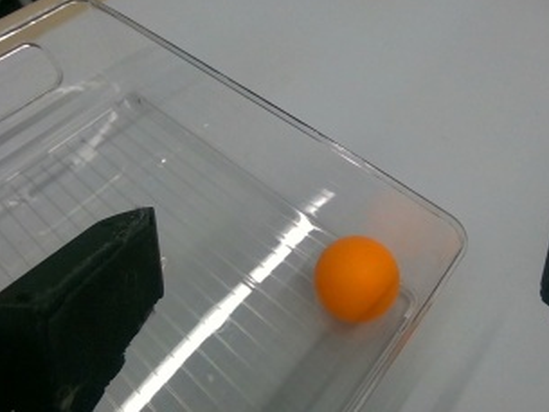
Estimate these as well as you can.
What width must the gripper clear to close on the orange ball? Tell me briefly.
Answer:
The orange ball measures 3.8 centimeters across.
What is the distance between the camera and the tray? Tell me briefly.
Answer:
The tray is at a depth of 28.0 centimeters.
